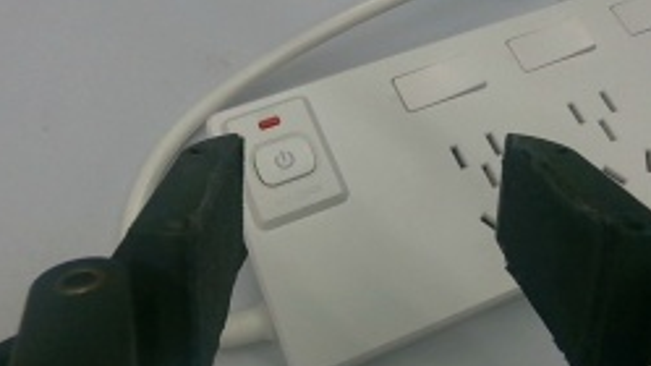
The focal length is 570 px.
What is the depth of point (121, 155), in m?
0.200
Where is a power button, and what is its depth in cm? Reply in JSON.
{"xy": [286, 163], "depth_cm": 17.2}
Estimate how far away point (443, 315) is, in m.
0.158
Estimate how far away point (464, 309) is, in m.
0.159
